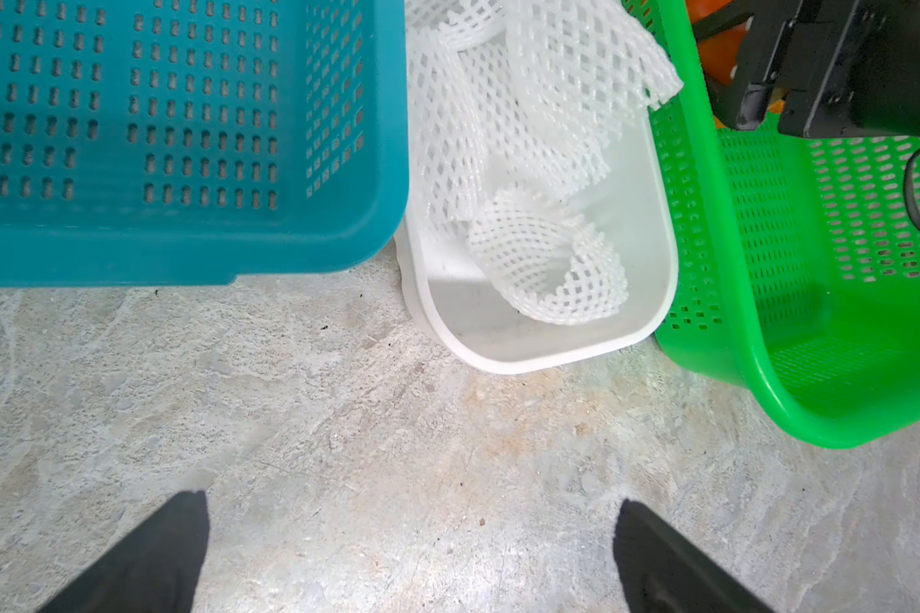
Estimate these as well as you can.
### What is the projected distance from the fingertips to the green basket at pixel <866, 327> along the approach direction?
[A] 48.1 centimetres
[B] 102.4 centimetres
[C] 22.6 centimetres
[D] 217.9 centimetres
C

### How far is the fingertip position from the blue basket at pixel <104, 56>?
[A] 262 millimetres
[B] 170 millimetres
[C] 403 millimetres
A

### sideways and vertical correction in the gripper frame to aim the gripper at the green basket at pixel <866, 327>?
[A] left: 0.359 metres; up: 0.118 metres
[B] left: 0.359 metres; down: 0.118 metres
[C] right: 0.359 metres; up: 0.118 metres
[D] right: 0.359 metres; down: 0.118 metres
D

